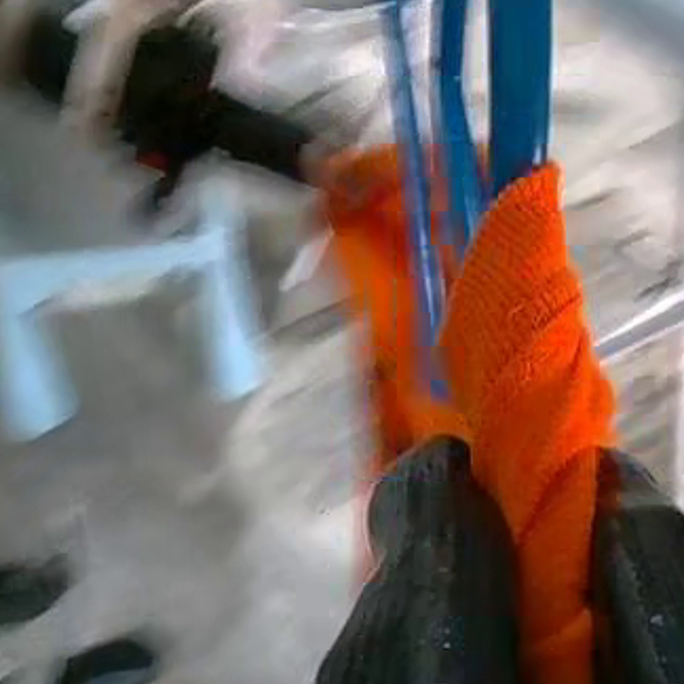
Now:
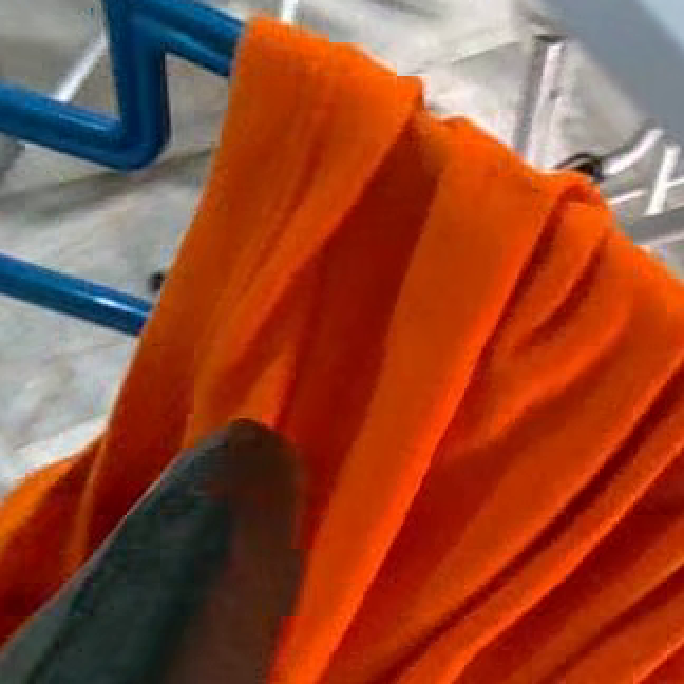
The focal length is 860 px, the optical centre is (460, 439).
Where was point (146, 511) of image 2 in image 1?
on the gripper
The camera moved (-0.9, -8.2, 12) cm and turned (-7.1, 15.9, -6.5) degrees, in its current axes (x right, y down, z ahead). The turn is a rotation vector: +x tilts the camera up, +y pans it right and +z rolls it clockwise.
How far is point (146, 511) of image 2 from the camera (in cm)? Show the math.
Same point in image 1: it moves with the camera, so can't triangulate
Depth ≈ 7.4 cm
